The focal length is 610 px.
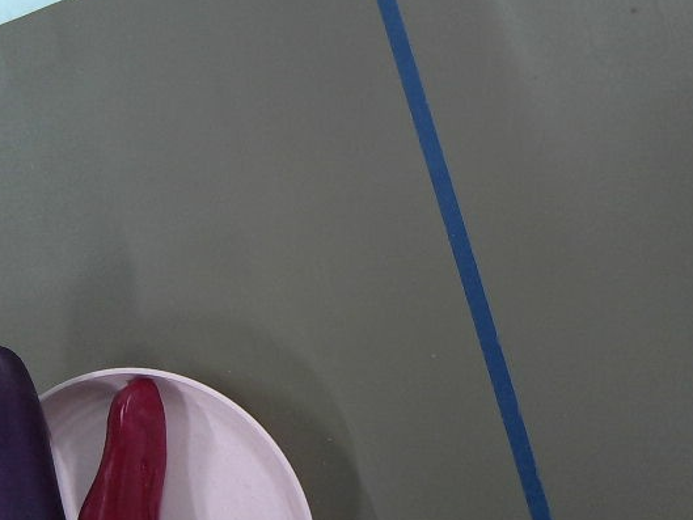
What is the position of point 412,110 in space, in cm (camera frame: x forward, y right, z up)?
(33.4, 3.6, 8.2)

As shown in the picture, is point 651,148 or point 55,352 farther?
point 55,352

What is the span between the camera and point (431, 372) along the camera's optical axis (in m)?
0.330

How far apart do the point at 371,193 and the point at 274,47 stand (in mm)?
101

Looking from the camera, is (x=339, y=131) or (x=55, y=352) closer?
(x=339, y=131)

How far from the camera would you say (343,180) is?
1.115 ft

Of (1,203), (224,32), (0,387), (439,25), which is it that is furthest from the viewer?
(1,203)

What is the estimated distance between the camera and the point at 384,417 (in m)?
0.335

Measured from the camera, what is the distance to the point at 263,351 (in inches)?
13.66

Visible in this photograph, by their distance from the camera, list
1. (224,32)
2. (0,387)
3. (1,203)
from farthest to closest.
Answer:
(1,203), (224,32), (0,387)

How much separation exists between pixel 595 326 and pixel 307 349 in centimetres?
15.5

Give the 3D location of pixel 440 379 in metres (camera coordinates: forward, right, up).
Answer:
(0.330, 0.051, -0.065)

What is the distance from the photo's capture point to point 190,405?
1.135 feet

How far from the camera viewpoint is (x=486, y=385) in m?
0.325

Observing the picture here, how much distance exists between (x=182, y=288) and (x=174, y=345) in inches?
1.31

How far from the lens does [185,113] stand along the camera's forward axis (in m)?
0.356

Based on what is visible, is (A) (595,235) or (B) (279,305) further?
(B) (279,305)

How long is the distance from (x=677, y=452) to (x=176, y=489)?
273mm

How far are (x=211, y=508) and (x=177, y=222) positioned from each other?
16.5cm

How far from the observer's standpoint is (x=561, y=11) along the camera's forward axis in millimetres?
320

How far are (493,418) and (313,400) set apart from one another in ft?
0.323

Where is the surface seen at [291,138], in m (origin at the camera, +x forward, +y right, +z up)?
(0.345, -0.031, 0.069)

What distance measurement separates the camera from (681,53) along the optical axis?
310 millimetres
